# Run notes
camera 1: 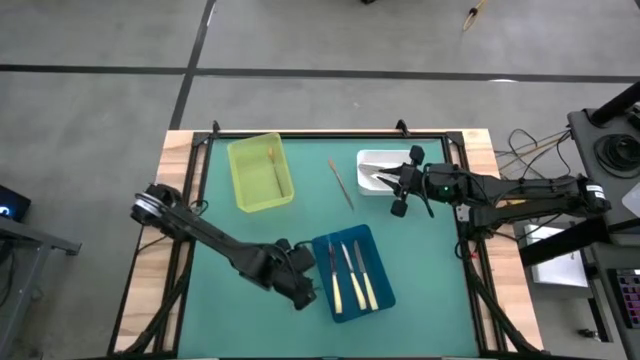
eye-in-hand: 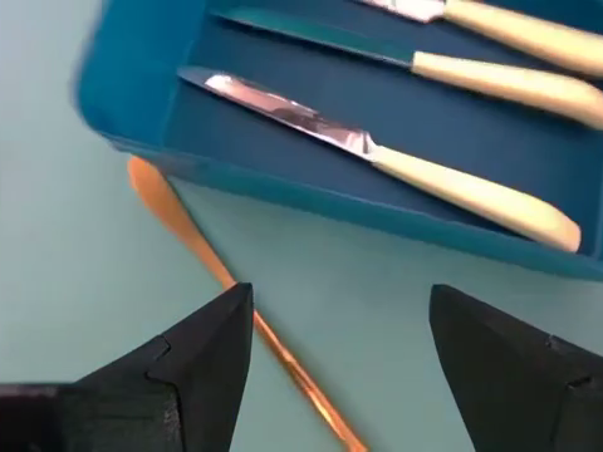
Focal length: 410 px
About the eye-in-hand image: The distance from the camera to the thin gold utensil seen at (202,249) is 193 millimeters.
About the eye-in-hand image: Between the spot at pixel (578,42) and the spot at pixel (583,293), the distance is 133 millimeters.
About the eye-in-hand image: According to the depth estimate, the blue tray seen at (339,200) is 145 millimeters from the camera.
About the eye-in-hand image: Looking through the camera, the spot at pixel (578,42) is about 213 millimeters away.
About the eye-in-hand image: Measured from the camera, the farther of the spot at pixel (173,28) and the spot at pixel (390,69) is the spot at pixel (390,69).
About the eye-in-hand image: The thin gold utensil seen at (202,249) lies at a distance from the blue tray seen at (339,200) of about 80 millimeters.
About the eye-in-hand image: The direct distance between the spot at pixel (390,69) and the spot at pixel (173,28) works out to 110 millimeters.
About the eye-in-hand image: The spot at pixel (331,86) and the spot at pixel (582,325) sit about 180 millimeters from each other.
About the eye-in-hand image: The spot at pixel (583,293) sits 209 millimeters from the camera.
